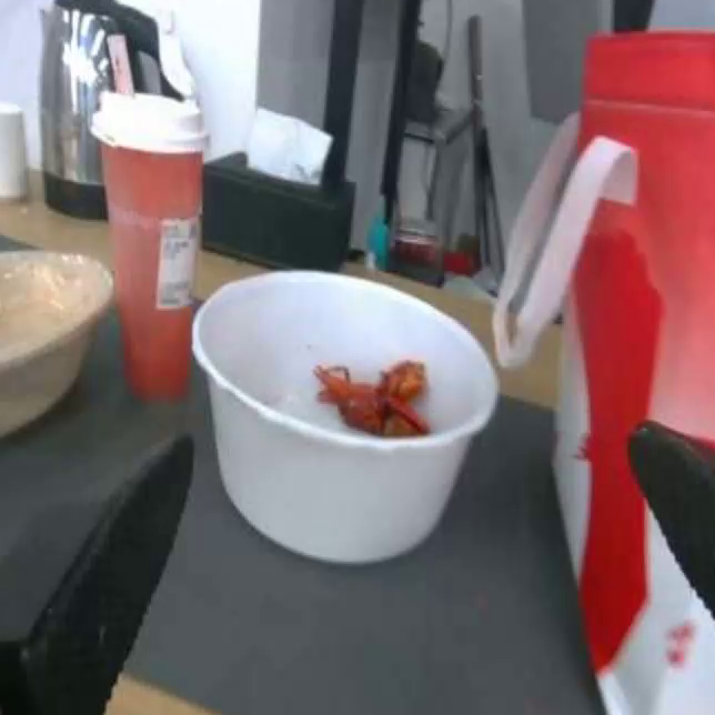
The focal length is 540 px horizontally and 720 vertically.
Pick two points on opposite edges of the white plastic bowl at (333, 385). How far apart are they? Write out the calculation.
True size ~ 22.7 cm
Edges: (260, 531), (384, 286)
Apparent size = sqrt((384 - 260)**2 + (531 - 286)**2) = 275 px
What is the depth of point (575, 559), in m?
0.367
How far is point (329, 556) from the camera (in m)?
0.380
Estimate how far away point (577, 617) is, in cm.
38.8
